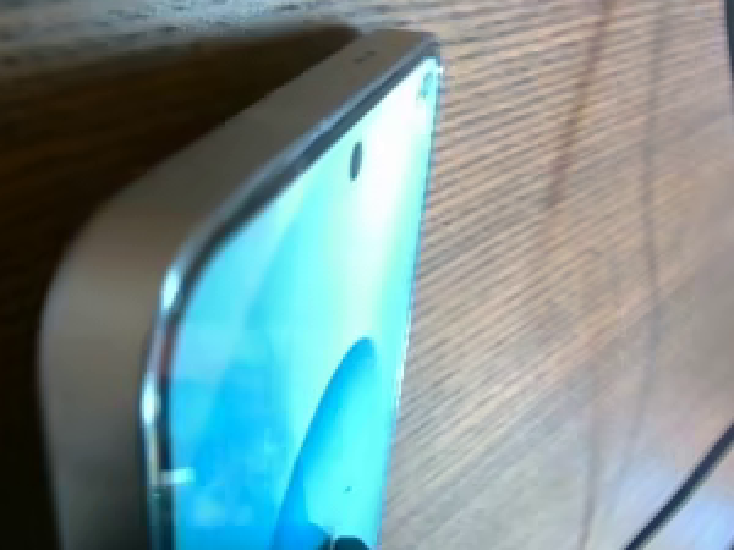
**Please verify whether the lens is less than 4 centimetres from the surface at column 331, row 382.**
no

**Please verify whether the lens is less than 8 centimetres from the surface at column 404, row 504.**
no

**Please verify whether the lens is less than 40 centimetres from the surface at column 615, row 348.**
yes

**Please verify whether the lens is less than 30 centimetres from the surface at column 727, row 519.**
no

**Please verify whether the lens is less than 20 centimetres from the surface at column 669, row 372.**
no

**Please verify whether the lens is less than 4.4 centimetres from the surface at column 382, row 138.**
no

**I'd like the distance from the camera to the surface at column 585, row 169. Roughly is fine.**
about 16 centimetres

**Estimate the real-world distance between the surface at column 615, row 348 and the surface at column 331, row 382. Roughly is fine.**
about 16 centimetres

